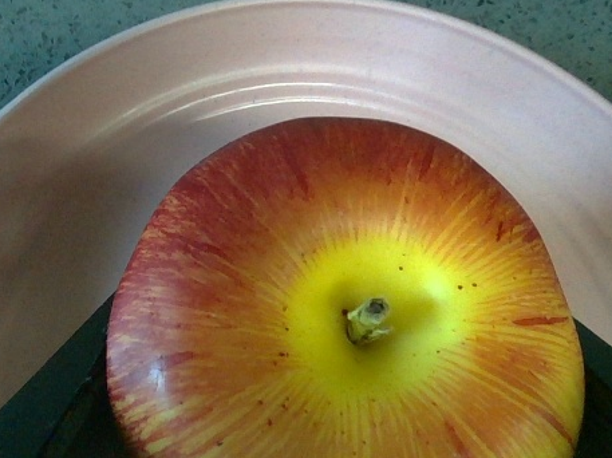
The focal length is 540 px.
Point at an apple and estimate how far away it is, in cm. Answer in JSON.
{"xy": [342, 315], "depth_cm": 7.1}
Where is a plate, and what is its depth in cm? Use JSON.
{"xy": [15, 245], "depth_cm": 12.9}
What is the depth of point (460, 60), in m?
0.146
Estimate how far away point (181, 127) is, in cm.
14.9
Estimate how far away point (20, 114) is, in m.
0.130
